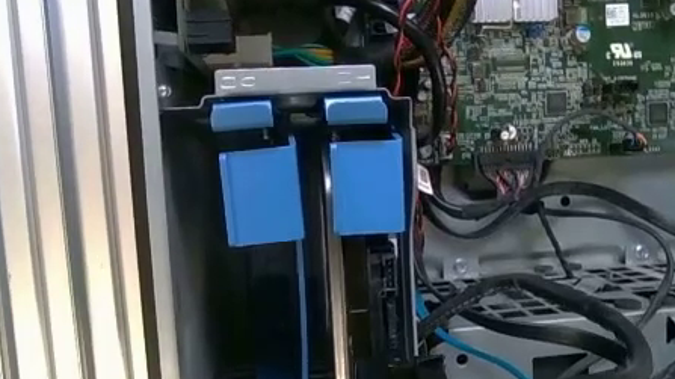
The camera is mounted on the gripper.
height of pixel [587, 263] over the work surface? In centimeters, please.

It's 0.0 centimeters up.

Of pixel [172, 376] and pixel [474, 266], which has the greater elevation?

Pixel [172, 376] is higher.

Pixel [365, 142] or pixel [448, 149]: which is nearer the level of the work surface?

Pixel [448, 149] is lower.

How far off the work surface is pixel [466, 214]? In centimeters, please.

It's 1.7 centimeters up.

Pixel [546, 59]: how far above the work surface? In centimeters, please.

It's 1.5 centimeters up.

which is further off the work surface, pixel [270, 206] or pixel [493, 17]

Pixel [270, 206] is higher.

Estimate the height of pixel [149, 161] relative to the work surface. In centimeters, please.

Its height is 16.3 centimeters.

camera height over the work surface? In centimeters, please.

It's 31.7 centimeters up.

